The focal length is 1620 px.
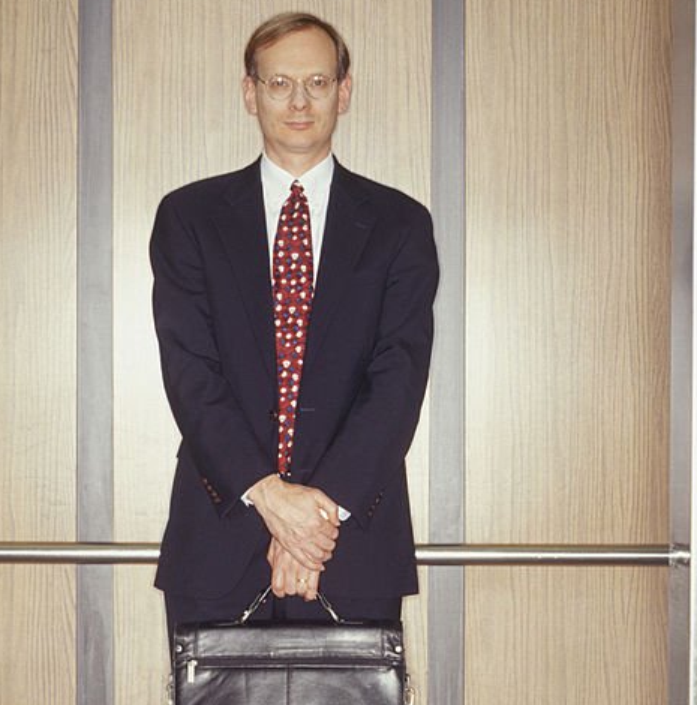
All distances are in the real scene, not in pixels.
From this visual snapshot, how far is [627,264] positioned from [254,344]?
2.78 ft

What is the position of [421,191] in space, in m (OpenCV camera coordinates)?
(0.15, -0.33, 3.40)

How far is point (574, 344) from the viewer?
3406 mm

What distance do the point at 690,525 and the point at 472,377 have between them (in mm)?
1539

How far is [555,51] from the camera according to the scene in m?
3.43

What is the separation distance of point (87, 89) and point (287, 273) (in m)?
0.63

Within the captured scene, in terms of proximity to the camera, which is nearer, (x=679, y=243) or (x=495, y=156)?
(x=679, y=243)

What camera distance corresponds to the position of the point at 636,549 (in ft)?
10.9

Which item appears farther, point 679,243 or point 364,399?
point 364,399

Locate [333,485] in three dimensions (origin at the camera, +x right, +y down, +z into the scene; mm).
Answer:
(-27, 240, 2929)

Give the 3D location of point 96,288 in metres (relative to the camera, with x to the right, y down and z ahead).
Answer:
(-0.52, -0.13, 3.38)

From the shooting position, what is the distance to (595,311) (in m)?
3.41

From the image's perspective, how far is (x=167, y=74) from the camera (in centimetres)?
339

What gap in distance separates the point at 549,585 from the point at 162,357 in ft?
3.14

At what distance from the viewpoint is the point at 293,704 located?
2.64 meters

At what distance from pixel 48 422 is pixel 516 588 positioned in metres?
1.04

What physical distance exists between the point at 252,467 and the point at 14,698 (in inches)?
32.9

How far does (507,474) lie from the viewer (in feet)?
11.1

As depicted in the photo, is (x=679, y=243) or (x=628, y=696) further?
(x=628, y=696)

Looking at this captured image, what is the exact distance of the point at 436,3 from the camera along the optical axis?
11.3 ft

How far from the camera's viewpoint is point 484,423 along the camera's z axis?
340cm
